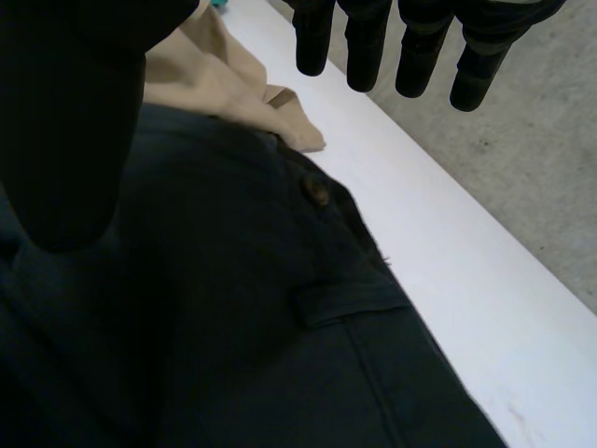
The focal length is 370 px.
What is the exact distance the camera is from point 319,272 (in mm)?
147

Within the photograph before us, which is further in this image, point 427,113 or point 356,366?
point 427,113

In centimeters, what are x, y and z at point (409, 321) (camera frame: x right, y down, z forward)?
(4.6, 4.1, 14.9)

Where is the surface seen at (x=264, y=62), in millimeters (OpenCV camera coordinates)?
(-47, -243, 560)

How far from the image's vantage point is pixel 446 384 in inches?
5.35

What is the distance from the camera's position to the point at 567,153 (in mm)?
543

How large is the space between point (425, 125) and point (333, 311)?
1.963ft

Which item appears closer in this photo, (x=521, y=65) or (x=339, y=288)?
(x=339, y=288)

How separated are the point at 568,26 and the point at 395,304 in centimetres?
57.8

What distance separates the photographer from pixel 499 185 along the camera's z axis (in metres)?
0.61

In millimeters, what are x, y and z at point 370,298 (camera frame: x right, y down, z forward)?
(30, 31, 147)

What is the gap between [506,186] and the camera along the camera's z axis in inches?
23.70

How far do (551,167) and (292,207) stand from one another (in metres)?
0.56

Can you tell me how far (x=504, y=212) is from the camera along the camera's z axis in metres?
0.61

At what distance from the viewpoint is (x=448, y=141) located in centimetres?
63.7

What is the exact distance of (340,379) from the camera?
4.69 inches

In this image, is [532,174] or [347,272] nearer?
[347,272]

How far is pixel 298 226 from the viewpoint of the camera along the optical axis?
157 mm

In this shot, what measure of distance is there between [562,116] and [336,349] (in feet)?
1.95

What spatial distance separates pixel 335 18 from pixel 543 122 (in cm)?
41.0

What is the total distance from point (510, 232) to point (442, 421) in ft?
1.92
